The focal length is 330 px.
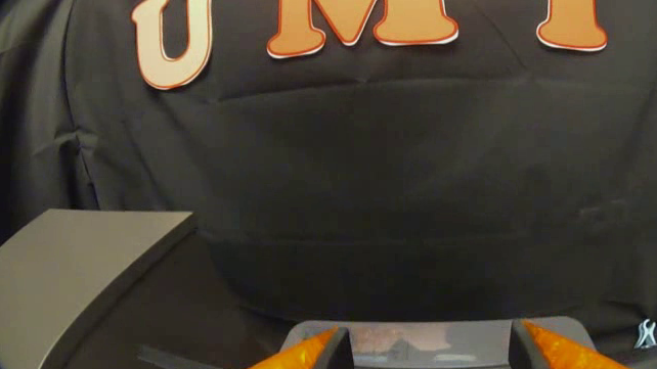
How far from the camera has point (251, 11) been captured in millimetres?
593

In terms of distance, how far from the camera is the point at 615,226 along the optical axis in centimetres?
56.3

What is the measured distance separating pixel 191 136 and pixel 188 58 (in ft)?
0.70

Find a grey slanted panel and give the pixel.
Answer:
(62, 280)

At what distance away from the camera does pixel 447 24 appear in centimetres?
50.9

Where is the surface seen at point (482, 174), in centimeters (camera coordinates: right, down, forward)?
(30.5, -2.5, 60.8)

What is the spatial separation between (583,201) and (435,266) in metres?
0.39

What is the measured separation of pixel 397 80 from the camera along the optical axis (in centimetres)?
58.3

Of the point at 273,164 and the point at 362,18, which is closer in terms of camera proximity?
the point at 362,18

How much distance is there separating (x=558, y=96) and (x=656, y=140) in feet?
0.98

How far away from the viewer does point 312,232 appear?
769 mm

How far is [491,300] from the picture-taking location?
72.2 cm

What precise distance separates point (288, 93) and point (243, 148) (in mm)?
179

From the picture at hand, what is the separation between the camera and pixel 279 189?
0.75 m

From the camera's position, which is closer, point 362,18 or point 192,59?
point 362,18

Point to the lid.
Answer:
[431, 347]

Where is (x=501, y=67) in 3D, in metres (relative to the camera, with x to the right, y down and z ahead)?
(0.306, -0.258, 0.517)

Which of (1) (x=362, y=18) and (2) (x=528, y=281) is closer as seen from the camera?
(1) (x=362, y=18)

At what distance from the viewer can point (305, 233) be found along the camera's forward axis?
2.545 feet
